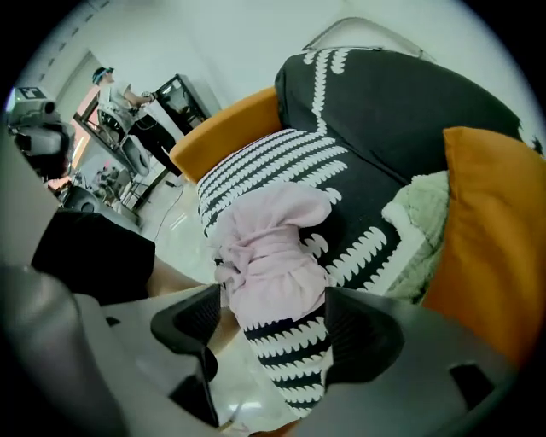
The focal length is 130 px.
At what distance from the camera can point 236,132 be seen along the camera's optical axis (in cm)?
48.2

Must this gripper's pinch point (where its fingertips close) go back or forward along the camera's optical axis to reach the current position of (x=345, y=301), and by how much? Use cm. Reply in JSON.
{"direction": "back", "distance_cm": 5.0}

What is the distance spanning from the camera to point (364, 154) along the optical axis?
29.6 centimetres

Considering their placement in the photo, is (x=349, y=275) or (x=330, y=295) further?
(x=349, y=275)

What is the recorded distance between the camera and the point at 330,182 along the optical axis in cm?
29.1

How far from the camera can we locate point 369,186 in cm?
25.4

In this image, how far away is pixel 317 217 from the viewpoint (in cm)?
17.8

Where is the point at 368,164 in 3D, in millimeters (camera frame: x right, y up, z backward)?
(260, 153, -290)

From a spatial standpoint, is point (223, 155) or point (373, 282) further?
point (223, 155)

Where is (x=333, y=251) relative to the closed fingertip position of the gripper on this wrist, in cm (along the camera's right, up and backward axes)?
(11.3, -0.1, -10.2)

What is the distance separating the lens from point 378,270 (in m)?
0.17

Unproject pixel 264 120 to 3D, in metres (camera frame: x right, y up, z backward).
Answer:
(-0.037, 0.447, -0.497)

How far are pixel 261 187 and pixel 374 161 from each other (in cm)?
32.3

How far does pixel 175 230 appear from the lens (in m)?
1.04

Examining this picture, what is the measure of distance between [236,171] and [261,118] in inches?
11.53

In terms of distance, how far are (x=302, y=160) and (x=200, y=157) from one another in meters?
0.42

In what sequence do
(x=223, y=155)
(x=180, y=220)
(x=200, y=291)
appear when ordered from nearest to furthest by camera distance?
(x=200, y=291)
(x=223, y=155)
(x=180, y=220)

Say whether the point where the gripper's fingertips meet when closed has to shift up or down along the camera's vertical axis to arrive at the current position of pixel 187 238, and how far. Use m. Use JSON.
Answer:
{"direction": "down", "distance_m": 0.101}

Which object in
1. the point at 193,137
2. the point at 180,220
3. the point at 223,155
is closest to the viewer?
the point at 193,137

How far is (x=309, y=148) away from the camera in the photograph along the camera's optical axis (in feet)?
1.29

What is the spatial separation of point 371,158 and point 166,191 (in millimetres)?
2019

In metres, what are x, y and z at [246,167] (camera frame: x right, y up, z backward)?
(-0.091, 0.183, -0.428)

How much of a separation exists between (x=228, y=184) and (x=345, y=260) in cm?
39.9

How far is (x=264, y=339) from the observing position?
0.568ft

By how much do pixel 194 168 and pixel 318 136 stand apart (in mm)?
532

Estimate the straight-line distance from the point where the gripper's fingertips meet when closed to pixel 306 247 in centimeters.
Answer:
13.8

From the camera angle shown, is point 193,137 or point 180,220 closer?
point 193,137
